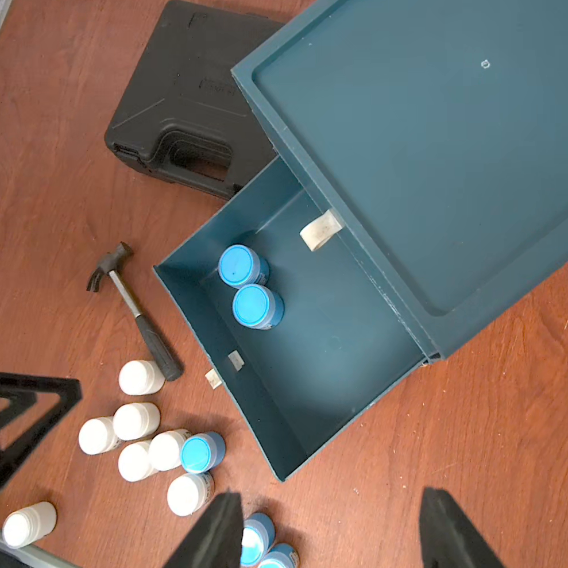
distance gripper fingertips→the blue can located at x=243, y=269 in centimeters? Just the number.
26.0

Please estimate the fingertips' distance from the black case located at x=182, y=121. (in centimeters) Just the number.
41.4

